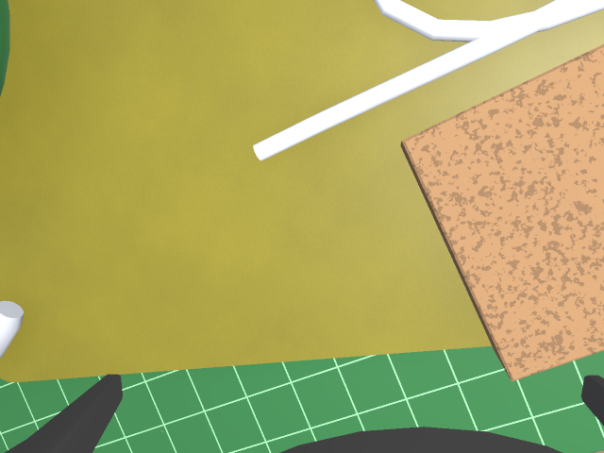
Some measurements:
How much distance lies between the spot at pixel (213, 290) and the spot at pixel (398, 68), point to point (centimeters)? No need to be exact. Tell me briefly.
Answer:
Approximately 11 cm.
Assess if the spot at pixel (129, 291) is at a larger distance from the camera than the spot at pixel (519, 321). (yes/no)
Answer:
yes
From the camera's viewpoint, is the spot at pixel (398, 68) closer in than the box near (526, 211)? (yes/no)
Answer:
no
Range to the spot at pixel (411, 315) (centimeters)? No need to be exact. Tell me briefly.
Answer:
Close to 18 cm.
